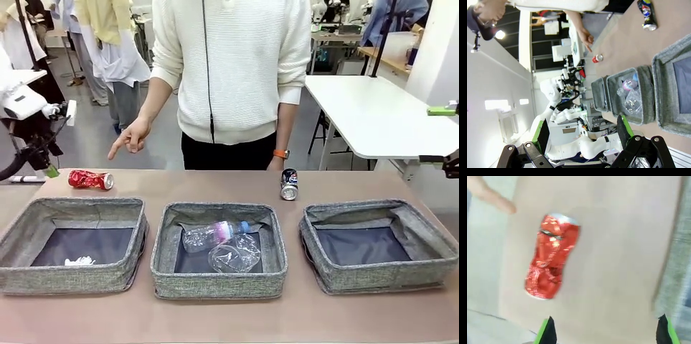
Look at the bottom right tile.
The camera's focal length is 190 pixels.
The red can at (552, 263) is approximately 1.9 inches in width.
